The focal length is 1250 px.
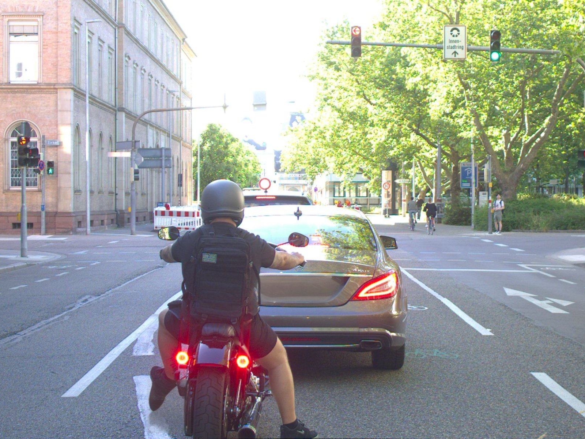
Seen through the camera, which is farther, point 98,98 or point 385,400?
point 98,98

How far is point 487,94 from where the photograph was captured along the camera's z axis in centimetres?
6056

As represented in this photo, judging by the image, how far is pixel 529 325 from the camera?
15203mm

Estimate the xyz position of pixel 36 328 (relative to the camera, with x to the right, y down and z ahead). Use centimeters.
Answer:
(-311, 131, 1521)

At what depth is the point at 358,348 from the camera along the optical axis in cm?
994

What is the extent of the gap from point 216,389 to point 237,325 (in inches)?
19.2

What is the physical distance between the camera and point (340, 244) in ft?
35.6

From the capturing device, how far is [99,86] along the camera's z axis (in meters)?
50.9

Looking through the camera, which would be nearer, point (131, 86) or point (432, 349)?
point (432, 349)

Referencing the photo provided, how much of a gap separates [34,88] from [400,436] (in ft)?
146

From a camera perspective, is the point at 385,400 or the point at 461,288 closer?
the point at 385,400

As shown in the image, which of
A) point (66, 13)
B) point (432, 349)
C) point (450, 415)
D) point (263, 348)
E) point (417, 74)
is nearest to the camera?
point (263, 348)

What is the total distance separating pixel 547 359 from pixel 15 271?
17.3m

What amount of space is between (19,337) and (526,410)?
7.04 m

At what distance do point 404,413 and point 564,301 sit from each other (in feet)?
34.2

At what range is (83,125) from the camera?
50654 millimetres

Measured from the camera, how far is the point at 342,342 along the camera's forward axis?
987 centimetres

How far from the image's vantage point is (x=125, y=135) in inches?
2458

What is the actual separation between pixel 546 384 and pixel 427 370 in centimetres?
118

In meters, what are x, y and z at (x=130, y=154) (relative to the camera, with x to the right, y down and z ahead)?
(-7.01, -2.79, 54.37)

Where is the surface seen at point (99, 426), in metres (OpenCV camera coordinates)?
(-1.31, 1.39, 8.52)

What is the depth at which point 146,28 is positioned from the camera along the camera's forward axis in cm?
6879

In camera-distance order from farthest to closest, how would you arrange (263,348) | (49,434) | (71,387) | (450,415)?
(71,387)
(450,415)
(49,434)
(263,348)
